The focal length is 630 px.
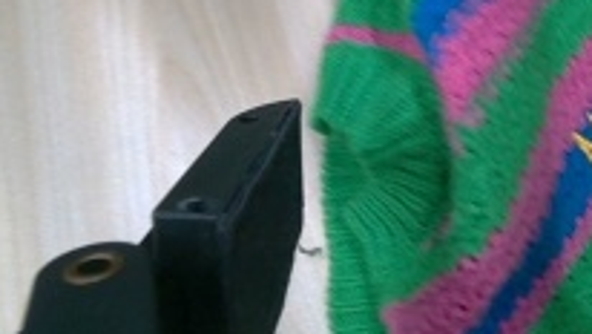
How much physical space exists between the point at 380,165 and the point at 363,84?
2.2cm

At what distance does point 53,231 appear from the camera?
7.85 inches

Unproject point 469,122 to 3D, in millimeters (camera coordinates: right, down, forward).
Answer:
(40, -10, 141)

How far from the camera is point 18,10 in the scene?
0.232m

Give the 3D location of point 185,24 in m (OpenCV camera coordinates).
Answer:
(-0.035, -0.047, 0.210)

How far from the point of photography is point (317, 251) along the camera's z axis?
173mm

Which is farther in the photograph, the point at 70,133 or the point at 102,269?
the point at 70,133

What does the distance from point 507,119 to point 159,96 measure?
0.111 meters

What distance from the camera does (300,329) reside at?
0.168 metres

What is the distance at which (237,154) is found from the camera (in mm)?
84

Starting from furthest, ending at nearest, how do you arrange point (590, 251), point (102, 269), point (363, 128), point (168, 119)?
point (168, 119)
point (363, 128)
point (590, 251)
point (102, 269)

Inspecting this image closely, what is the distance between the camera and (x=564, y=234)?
139 mm

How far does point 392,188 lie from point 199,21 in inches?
3.62

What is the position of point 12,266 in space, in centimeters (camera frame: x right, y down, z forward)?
(-7.9, 2.7, 20.0)

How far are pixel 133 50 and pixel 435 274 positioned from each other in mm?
125

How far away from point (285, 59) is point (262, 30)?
0.045 ft

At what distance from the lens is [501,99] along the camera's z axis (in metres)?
0.142

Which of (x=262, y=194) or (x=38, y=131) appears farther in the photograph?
(x=38, y=131)

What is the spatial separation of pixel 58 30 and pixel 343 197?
0.391 ft

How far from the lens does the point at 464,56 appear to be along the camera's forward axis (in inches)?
5.67

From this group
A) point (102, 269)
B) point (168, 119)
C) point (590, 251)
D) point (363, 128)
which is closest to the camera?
point (102, 269)

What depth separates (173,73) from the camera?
20.5 centimetres

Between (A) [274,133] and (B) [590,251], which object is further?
(B) [590,251]
